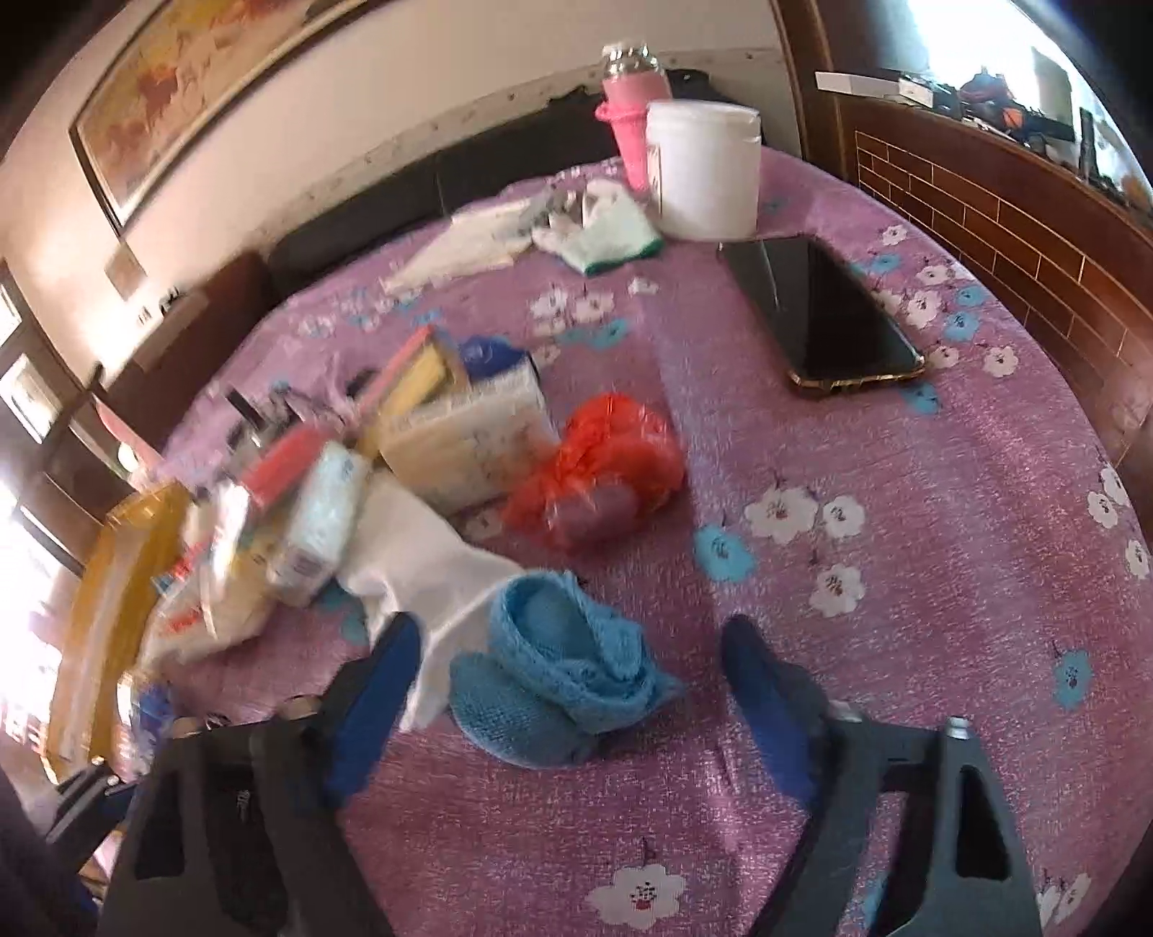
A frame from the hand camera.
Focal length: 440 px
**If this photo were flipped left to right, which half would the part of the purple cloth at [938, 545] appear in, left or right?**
Left.

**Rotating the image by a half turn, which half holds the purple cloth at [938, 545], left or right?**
Left.

